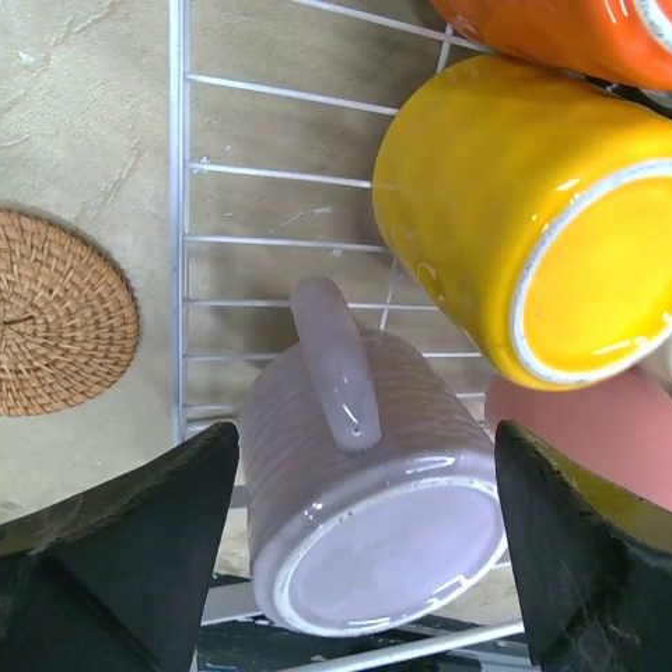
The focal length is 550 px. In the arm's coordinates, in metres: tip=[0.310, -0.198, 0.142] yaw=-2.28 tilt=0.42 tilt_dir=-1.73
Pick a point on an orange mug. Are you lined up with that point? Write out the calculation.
Orange mug: pixel (667, 45)
Going straight down, the gripper lands at: (350, 399)
Error right in the image: about 0.068 m
Error up in the image: about 0.091 m
Image right, in the arm's axes = (cos(yaw), sin(yaw)) = (cos(-2.28), sin(-2.28)) = (-0.651, -0.759)
Image up, in the arm's axes = (-sin(yaw), cos(yaw)) = (0.759, -0.651)
Move = error right * image right + error up * image up = 0.068 * (-0.651, -0.759) + 0.091 * (0.759, -0.651) = (0.025, -0.111) m
Goal = tip + move = (0.310, -0.198) + (0.025, -0.111) = (0.335, -0.309) m
Distance to move = sqrt(0.025^2 + (-0.111)^2) = 0.114 m
Lined up (within 0.02 m)? 0.114 >= 0.02, so no
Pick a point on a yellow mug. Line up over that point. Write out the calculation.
Yellow mug: pixel (559, 216)
Going straight down, the gripper lands at: (350, 399)
Error right in the image: about 0.049 m
Error up in the image: about 0.055 m
Image right, in the arm's axes = (cos(yaw), sin(yaw)) = (cos(-2.28), sin(-2.28)) = (-0.651, -0.759)
Image up, in the arm's axes = (-sin(yaw), cos(yaw)) = (0.759, -0.651)
Move = error right * image right + error up * image up = 0.049 * (-0.651, -0.759) + 0.055 * (0.759, -0.651) = (0.010, -0.073) m
Goal = tip + move = (0.310, -0.198) + (0.010, -0.073) = (0.320, -0.271) m
Distance to move = sqrt(0.010^2 + (-0.073)^2) = 0.074 m
Lined up before moving (within 0.02 m)? 0.074 >= 0.02, so no
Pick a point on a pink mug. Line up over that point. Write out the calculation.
Pink mug: pixel (620, 426)
Going straight down, the gripper lands at: (350, 399)
Error right in the image: about 0.118 m
Error up in the image: about -0.056 m
Image right, in the arm's axes = (cos(yaw), sin(yaw)) = (cos(-2.28), sin(-2.28)) = (-0.651, -0.759)
Image up, in the arm's axes = (-sin(yaw), cos(yaw)) = (0.759, -0.651)
Move = error right * image right + error up * image up = 0.118 * (-0.651, -0.759) + (-0.056) * (0.759, -0.651) = (-0.119, -0.053) m
Goal = tip + move = (0.310, -0.198) + (-0.119, -0.053) = (0.191, -0.251) m
Distance to move = sqrt((-0.119)^2 + (-0.053)^2) = 0.130 m
Lined up before moving (within 0.02 m)? 0.130 >= 0.02, so no
